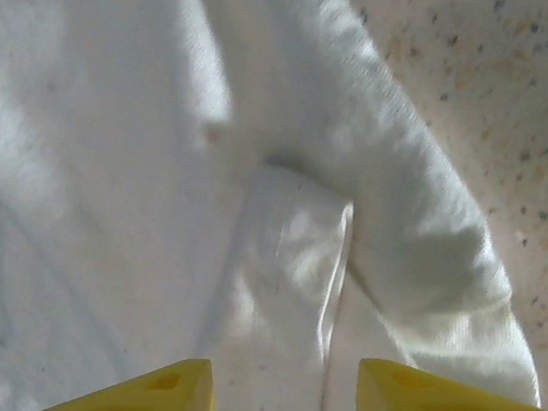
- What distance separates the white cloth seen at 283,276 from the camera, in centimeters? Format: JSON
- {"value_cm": 12.8}
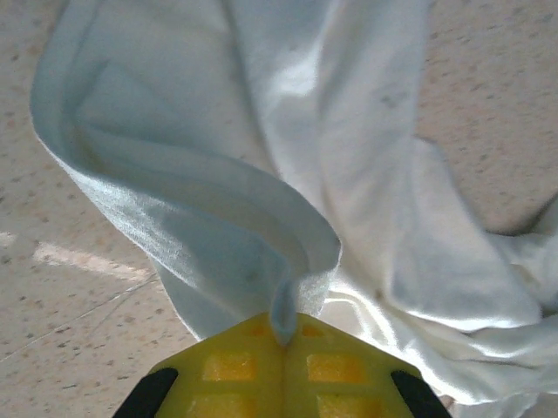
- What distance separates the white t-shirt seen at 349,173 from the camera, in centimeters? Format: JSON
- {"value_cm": 17.0}
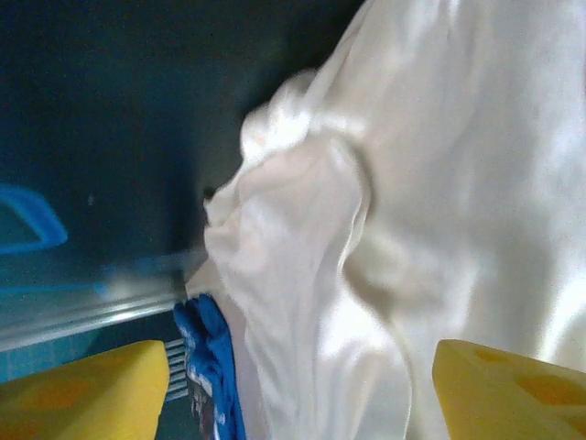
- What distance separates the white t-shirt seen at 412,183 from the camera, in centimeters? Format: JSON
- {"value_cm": 13.4}
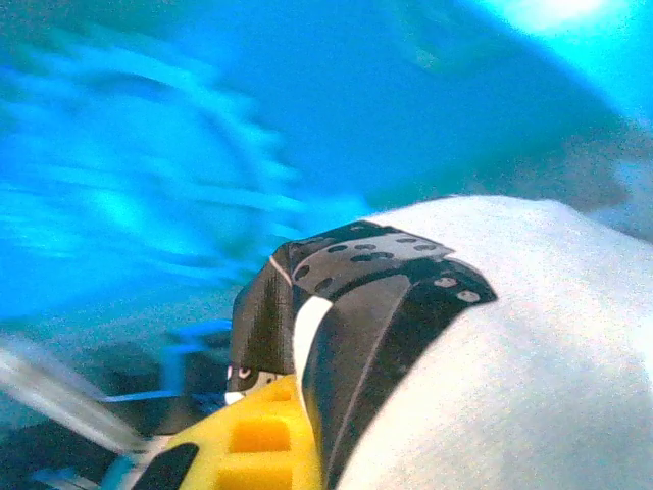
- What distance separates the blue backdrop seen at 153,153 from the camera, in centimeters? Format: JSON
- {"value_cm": 37.7}
